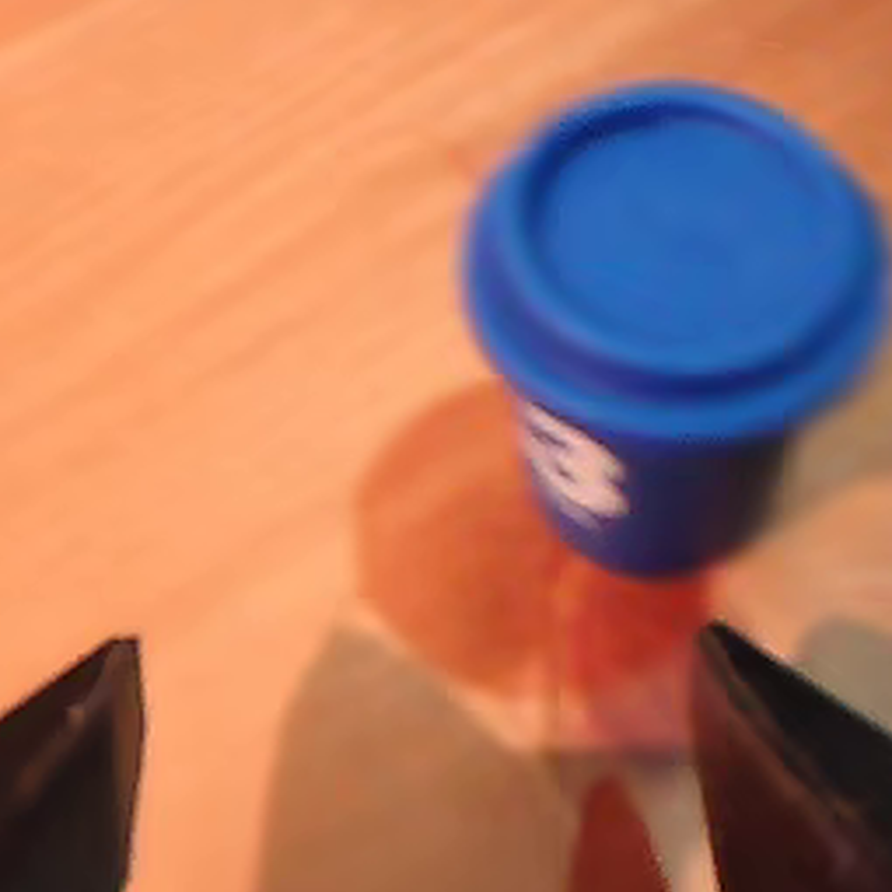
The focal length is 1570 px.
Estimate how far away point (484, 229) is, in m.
0.141
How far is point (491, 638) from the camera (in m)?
0.160
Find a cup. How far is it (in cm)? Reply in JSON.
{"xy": [673, 267], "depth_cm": 13.4}
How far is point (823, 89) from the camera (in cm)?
19.9
